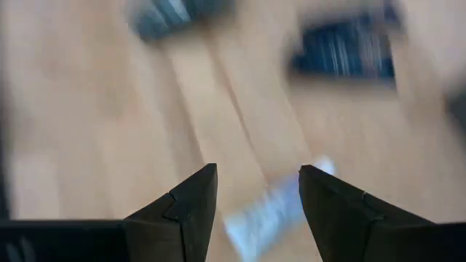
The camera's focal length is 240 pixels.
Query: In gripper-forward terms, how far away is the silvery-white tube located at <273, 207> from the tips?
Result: About 2.5 inches.
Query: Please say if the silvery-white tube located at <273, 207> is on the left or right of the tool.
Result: I'm going with right.
